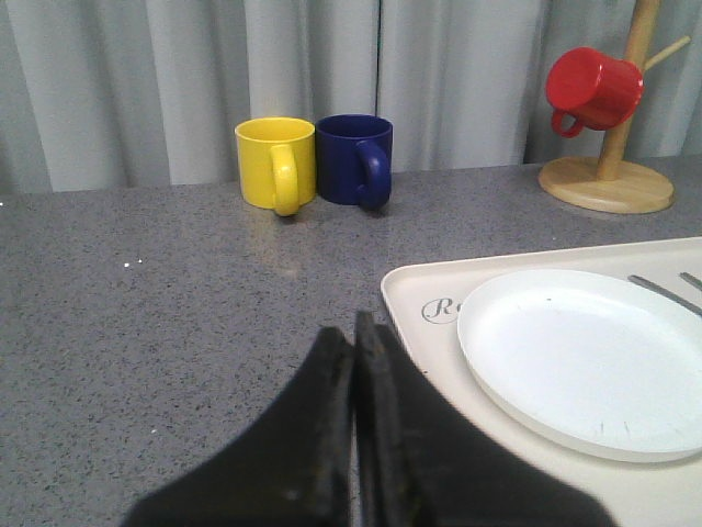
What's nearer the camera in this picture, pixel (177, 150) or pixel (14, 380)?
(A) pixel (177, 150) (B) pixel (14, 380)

(B) pixel (14, 380)

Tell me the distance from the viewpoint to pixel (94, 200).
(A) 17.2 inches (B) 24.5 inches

(B) 24.5 inches

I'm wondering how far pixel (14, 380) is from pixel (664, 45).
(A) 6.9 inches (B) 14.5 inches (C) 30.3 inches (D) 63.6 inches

(C) 30.3 inches

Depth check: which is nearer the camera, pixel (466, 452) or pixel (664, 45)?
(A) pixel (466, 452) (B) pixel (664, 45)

(A) pixel (466, 452)

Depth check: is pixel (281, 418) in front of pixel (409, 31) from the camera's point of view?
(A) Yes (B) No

(A) Yes

